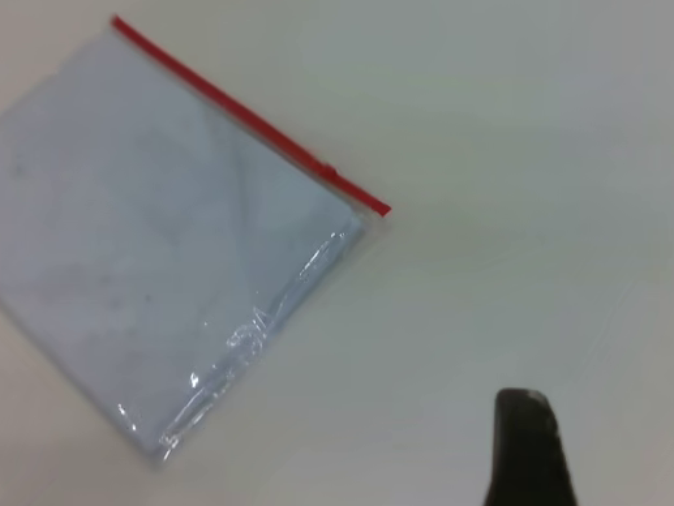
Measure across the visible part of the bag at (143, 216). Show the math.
Physical size ≈ 22.8 cm
Endpoints: (32, 338), (244, 106)
Size in the image = √((244 − 32)² + (338 − 106)²) = 314 px
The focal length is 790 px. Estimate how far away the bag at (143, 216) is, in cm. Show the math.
Depth = focal length × physical size / size in the image = 790 × 22.8 / 314 = 57.4 cm
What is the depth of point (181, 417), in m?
0.52
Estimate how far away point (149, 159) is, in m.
0.61
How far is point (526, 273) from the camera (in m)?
0.55
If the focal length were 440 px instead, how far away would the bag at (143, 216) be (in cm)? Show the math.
Depth = focal length × physical size / size in the image = 440 × 22.8 / 314 = 31.9 cm
